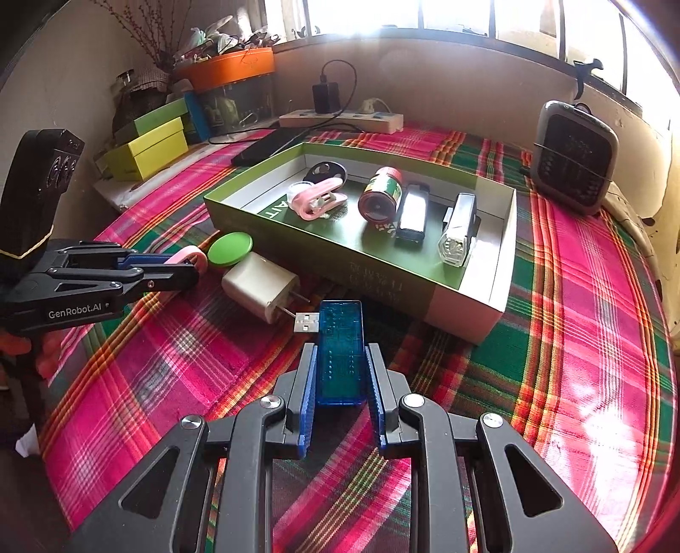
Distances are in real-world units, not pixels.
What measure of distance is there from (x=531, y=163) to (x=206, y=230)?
1.333 feet

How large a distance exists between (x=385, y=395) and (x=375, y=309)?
0.080 m

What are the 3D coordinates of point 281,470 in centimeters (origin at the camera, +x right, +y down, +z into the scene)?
(-2.7, 8.8, 10.0)

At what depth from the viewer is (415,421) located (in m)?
0.070

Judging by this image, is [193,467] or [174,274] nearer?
[193,467]

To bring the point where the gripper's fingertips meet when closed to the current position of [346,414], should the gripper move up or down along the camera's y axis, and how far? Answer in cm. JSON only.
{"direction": "down", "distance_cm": 2.7}

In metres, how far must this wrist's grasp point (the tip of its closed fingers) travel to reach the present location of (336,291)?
0.052

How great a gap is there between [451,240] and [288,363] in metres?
0.128

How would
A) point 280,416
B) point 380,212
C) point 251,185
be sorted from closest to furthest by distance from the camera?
point 280,416
point 380,212
point 251,185

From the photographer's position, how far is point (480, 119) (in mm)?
371

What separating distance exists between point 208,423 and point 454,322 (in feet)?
0.409

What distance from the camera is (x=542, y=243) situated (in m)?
0.186

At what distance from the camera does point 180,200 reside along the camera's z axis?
299 millimetres

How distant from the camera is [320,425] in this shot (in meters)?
0.115

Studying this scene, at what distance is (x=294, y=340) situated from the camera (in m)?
0.149

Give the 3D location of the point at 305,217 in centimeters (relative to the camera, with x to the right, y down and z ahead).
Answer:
(-2.7, -5.8, 21.5)

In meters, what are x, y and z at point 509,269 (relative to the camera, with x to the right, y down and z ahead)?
(0.096, -0.009, 0.123)

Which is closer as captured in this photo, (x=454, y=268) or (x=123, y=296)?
(x=123, y=296)

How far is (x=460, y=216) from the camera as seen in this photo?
16.9 centimetres

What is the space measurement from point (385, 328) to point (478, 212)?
0.508ft

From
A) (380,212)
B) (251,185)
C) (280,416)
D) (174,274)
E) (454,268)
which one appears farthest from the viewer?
(251,185)

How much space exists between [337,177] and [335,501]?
0.251 meters

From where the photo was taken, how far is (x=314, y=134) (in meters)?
0.418

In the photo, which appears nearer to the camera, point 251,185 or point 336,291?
point 336,291

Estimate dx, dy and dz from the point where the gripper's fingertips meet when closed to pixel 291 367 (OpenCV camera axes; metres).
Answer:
(-0.027, 0.008, 0.008)

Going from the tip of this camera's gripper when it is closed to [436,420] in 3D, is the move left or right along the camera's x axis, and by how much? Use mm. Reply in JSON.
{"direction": "right", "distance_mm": 28}

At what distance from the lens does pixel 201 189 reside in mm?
313
